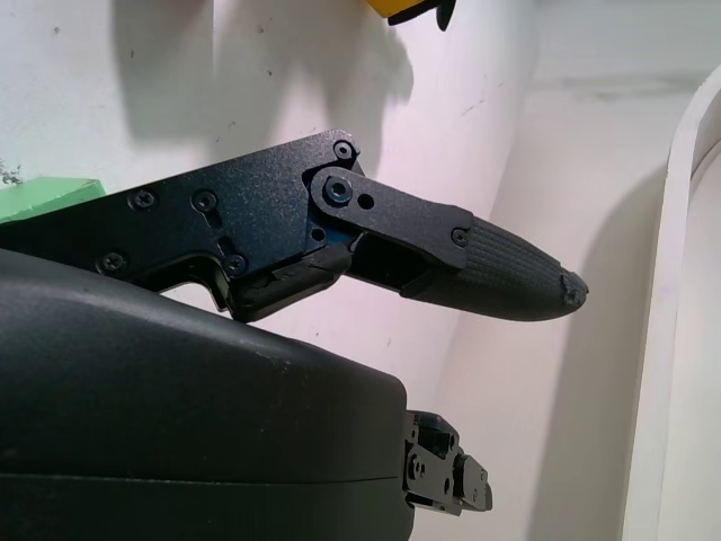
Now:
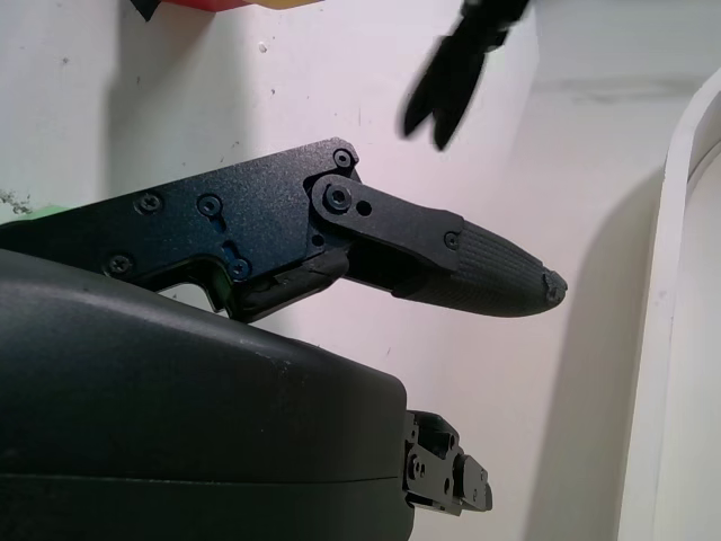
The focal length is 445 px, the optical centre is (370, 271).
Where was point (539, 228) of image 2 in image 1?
[541, 225]
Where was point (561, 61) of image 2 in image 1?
[563, 59]
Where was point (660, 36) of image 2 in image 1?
[662, 34]
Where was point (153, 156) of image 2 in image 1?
[148, 132]
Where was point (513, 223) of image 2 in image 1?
[514, 221]
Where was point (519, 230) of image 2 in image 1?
[521, 227]
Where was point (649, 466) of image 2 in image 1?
[653, 461]
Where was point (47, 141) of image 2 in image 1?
[38, 110]
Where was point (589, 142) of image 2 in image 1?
[591, 140]
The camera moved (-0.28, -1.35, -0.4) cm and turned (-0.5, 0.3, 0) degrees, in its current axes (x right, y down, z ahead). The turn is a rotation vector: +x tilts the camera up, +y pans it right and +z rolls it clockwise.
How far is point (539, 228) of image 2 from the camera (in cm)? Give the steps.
In image 1: (541, 225)
Lens distortion: small
Without the rotation = (541, 225) rotated by (0.5, -0.3, 0) degrees = (538, 221)
Disparity in y = 221 - 228 = -7 px, too small to triangulate
Estimated depth: about 96.2 cm
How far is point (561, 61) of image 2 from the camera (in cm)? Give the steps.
In image 1: (563, 59)
Lens distortion: small
Without the rotation = (563, 59) rotated by (0.5, -0.3, 0) degrees = (561, 55)
Disparity in y = 55 - 61 = -6 px, too small to triangulate
Estimated depth: about 118.7 cm
